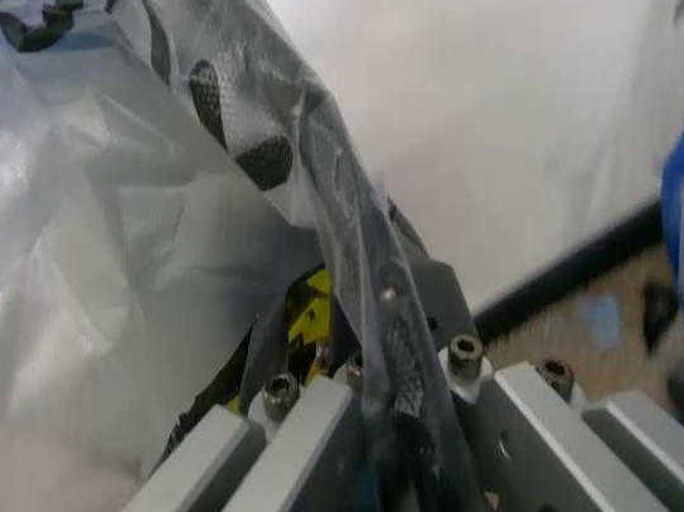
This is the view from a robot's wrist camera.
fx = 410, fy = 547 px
Q: what's the gap in depth from the surface at (523, 167) to the surface at (496, 276)
In centimetres, please. Round it. Number only.
A: 6
Q: For the surface at (530, 105) and the surface at (304, 336), whose distance to the camera is larger?
A: surface at (530, 105)
Q: So is the surface at (420, 3) further from the camera than 74 cm, would you say? Write 1 for yes and 0 for no.
A: 0
Q: How far away does the surface at (537, 186) sit from the point where this was shot? In centimetres, please. Round it. Number only.
A: 43
Q: How far apart, point to point, are the surface at (537, 186) and the surface at (420, 3)? In centimetres, please. Round it. Number only.
A: 20
Q: If I drew a straight line from the surface at (523, 167) to the surface at (530, 105), how long would it be? In centimetres, please. Round it. Number only.
A: 5
Q: distance camera the surface at (410, 3)
In centimetres, please. Round it. Number only.
A: 34
